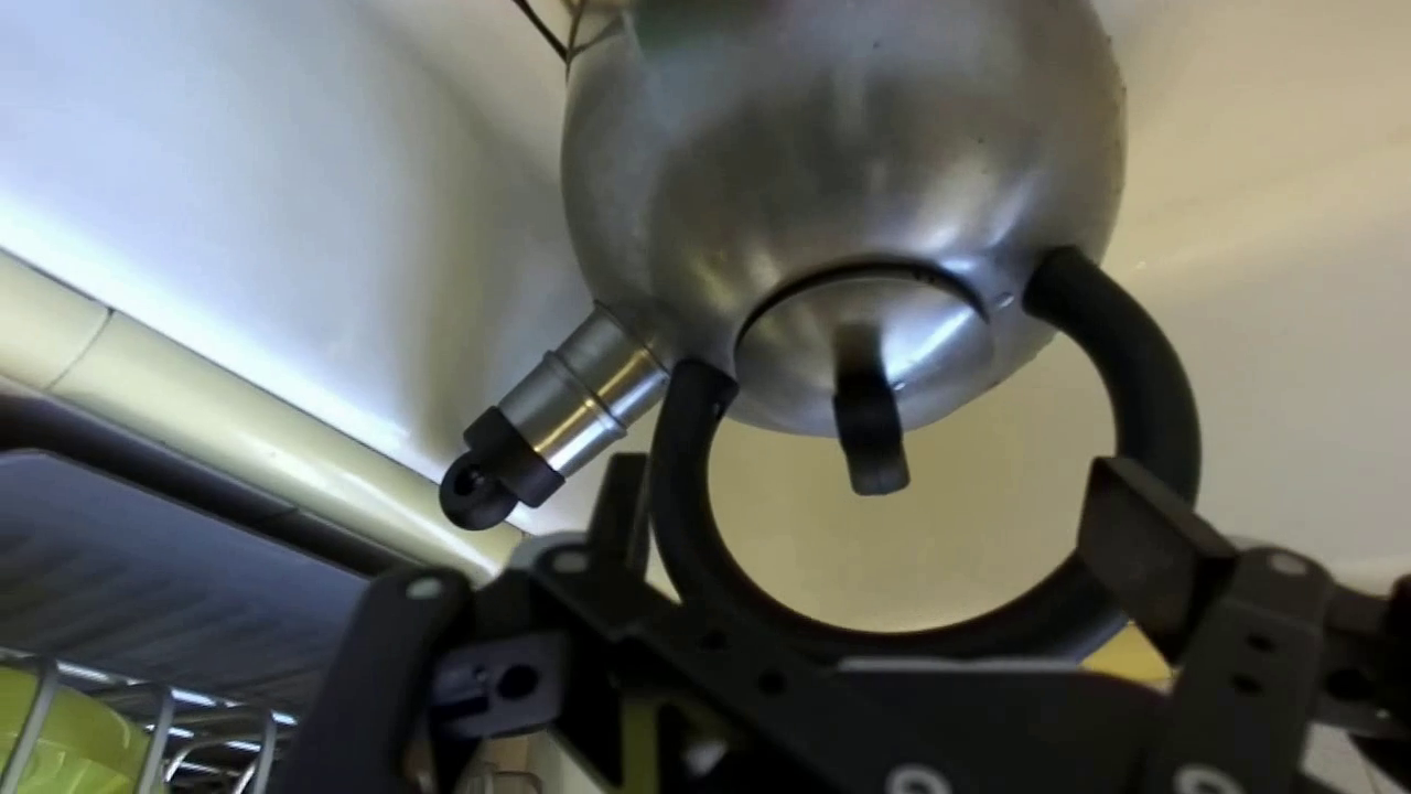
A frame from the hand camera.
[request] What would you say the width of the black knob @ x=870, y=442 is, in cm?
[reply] I'd put it at 1.7 cm.
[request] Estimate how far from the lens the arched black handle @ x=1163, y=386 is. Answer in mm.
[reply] It's roughly 194 mm from the lens.
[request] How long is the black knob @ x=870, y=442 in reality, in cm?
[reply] Around 3.4 cm long.
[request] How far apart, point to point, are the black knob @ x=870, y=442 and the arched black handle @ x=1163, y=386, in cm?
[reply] About 7.1 cm apart.
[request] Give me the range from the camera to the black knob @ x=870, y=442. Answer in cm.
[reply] The depth is 21.7 cm.
